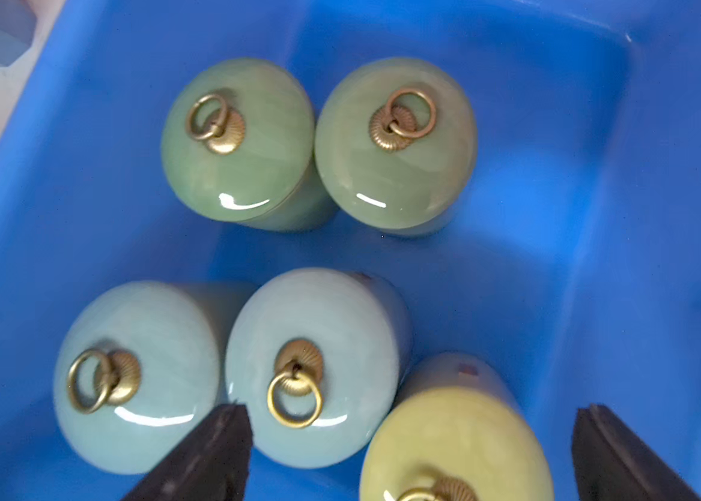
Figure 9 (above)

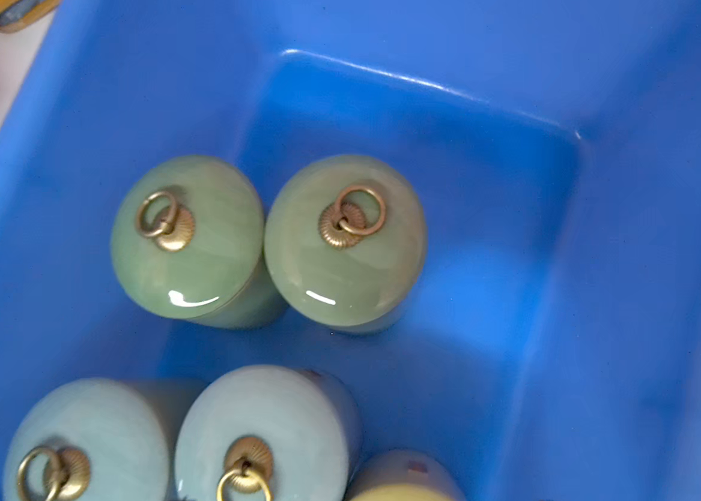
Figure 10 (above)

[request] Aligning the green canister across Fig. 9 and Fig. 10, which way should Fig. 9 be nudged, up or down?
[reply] down
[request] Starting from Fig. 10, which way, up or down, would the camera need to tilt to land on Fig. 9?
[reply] down
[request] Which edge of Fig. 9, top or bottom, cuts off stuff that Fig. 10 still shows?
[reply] top
